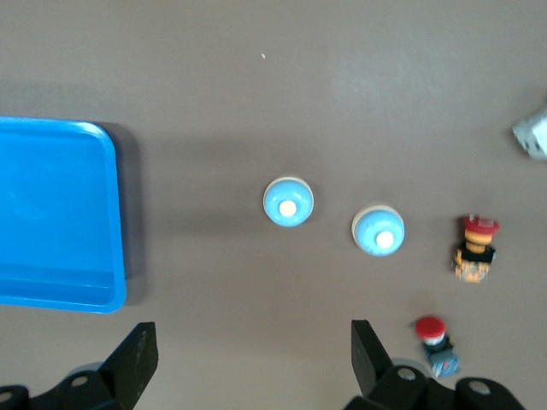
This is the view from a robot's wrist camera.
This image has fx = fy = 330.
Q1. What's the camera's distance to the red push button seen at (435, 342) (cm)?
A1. around 43.4 cm

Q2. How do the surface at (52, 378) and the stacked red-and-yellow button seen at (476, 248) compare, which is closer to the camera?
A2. the stacked red-and-yellow button seen at (476, 248)

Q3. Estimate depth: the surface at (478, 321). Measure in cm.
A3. around 45.2 cm

